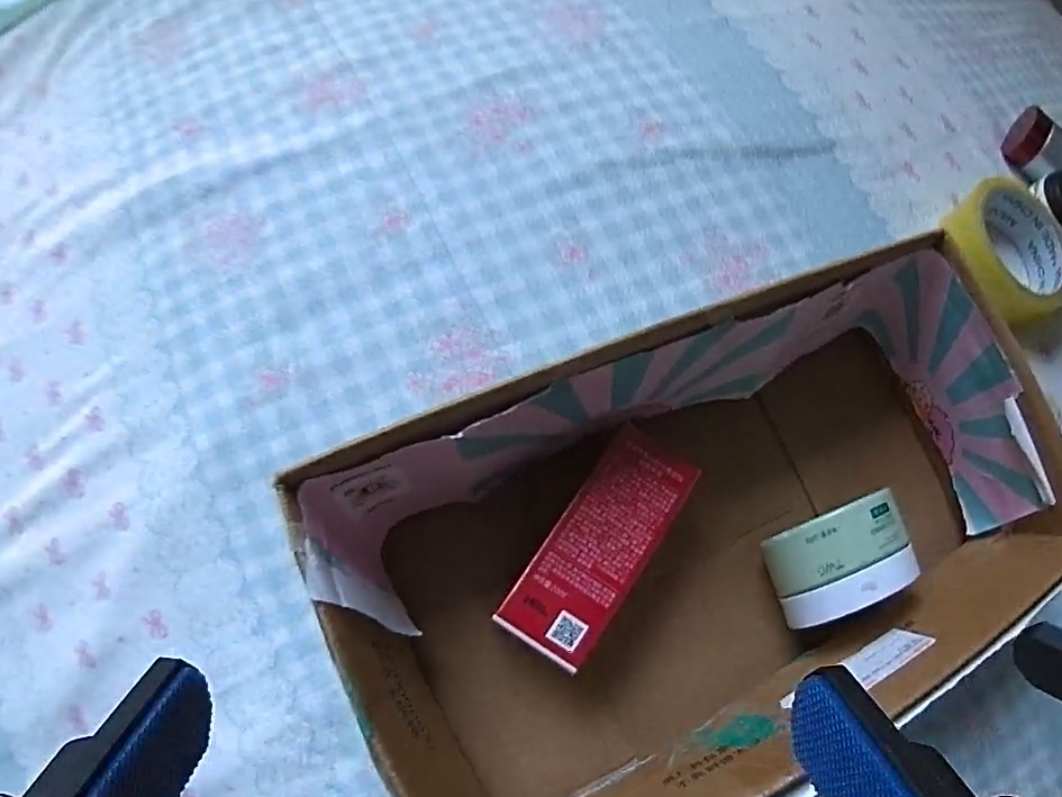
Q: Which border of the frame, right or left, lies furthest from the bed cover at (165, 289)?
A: Right.
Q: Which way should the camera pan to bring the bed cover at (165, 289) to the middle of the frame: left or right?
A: Left.
